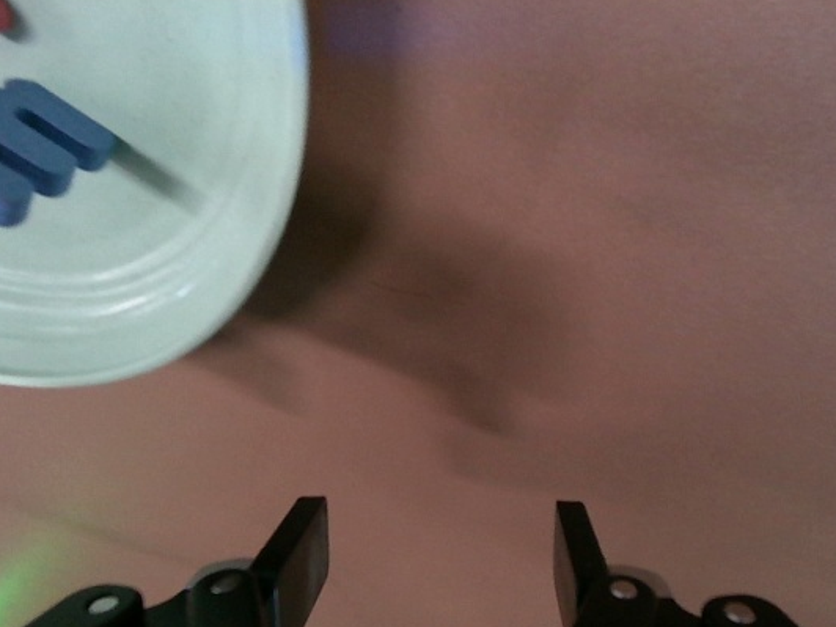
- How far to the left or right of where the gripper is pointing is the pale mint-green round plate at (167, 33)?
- 5.6 centimetres left
